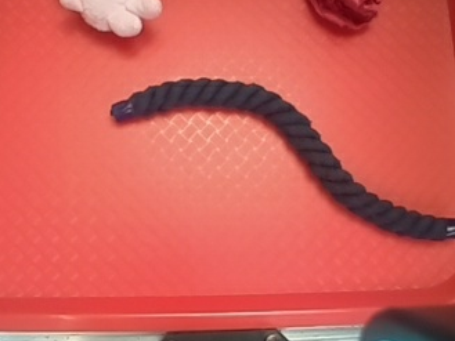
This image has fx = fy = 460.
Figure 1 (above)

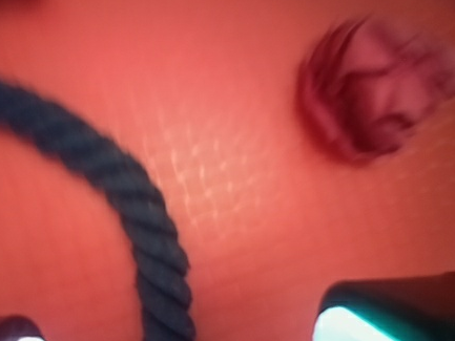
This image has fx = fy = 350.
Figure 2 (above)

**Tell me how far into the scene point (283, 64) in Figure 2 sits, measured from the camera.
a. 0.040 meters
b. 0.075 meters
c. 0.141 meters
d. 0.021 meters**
c.

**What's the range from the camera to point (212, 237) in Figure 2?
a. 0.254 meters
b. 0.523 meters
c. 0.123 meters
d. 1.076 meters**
c.

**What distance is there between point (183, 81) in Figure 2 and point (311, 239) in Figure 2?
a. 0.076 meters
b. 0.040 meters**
a.

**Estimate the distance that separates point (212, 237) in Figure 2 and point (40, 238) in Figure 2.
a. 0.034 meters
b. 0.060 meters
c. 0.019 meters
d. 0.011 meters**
b.

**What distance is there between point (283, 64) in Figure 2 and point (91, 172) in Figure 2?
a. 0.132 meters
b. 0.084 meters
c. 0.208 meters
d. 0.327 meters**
b.

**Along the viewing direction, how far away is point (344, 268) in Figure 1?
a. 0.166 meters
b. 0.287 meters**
b.

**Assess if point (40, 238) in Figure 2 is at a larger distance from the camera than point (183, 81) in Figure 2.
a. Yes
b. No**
b.

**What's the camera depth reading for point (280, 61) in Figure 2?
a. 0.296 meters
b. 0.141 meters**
b.

